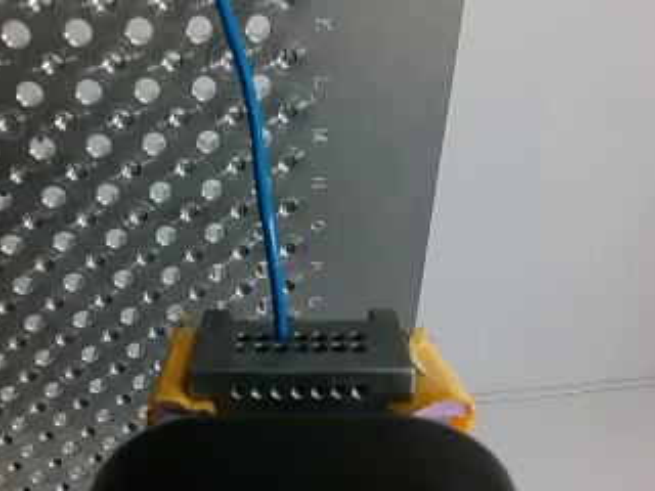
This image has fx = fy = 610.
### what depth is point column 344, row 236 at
263 mm

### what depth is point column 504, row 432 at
1224 mm

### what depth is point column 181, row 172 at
235 mm

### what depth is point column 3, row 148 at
219 mm

